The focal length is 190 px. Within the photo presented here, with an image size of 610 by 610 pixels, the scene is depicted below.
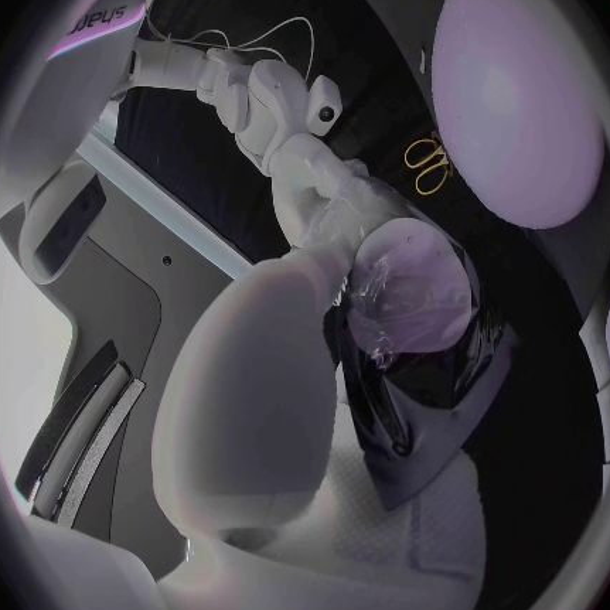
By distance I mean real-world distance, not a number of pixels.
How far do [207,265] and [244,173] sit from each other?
0.674 meters

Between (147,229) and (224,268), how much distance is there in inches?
28.05

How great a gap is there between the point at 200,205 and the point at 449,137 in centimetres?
180.6

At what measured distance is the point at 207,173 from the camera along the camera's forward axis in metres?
1.268

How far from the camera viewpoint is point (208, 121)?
39.73 inches

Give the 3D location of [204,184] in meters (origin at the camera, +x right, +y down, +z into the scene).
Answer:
(-0.814, -0.783, 1.334)

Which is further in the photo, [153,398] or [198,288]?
[198,288]

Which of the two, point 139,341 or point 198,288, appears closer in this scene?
point 139,341

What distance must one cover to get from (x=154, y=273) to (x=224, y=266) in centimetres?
59.4

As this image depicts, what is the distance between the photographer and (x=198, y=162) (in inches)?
47.51

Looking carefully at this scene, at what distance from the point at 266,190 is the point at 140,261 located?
1050 mm

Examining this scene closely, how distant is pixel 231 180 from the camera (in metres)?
1.301

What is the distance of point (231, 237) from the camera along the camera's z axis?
1.673 meters

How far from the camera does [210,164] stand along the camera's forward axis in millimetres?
1222

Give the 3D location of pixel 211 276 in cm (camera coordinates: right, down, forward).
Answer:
(-78.4, -19.5, 150.8)

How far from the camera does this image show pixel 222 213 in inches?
59.29

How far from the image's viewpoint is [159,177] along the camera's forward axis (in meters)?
1.276

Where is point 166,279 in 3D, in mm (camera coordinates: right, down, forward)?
(-1051, -162, 1242)

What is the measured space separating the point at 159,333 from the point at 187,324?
0.221m

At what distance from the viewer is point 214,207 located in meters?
1.471
